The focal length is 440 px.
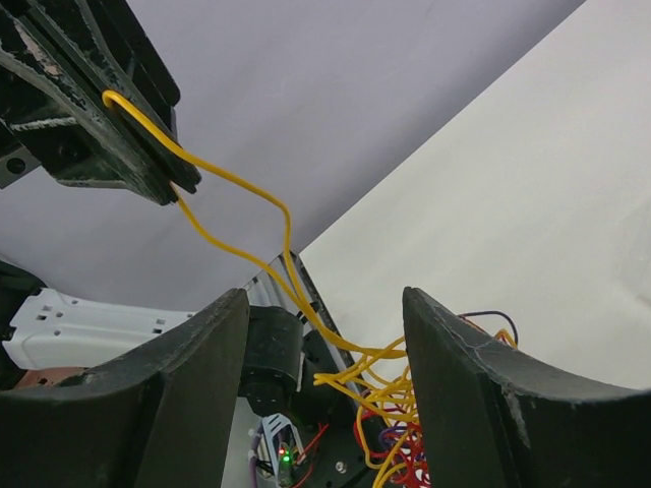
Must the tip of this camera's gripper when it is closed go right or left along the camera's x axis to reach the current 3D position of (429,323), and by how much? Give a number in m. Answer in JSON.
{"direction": "right", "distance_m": 0.027}

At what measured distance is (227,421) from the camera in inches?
4.71

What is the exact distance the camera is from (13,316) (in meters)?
0.390

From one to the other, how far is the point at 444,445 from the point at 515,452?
0.131 feet

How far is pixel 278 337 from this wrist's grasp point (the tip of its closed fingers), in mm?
271

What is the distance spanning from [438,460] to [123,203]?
0.633 meters

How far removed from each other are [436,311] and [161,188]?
0.080 metres

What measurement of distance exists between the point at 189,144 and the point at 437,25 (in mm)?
410

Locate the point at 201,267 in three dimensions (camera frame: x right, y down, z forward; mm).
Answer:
(-204, 39, 726)

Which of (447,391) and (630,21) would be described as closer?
(447,391)

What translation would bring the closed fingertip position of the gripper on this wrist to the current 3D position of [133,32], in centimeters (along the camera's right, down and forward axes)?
(-7.3, -9.9, 1.9)

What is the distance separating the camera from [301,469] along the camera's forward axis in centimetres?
44.6

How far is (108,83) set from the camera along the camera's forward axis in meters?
0.117

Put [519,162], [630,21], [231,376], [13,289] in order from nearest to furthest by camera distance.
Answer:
[231,376]
[13,289]
[519,162]
[630,21]

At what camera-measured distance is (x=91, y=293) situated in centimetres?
68.6

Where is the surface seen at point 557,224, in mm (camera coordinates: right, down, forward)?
(239, -20, 449)

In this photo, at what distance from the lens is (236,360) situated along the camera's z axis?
131 mm

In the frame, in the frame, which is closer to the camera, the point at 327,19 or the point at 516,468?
the point at 516,468

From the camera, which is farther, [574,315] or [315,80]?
[315,80]

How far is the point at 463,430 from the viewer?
84 millimetres

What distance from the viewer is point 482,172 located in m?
0.569

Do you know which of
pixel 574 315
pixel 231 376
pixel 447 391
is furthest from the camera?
pixel 574 315

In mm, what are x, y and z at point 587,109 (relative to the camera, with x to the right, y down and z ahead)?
(314, -162, 523)

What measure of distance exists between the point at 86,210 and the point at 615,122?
68.5cm

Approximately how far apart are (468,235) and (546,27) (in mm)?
440

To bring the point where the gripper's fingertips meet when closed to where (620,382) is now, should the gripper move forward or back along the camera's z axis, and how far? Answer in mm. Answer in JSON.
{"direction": "forward", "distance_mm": 179}

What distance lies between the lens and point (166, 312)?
16.44 inches
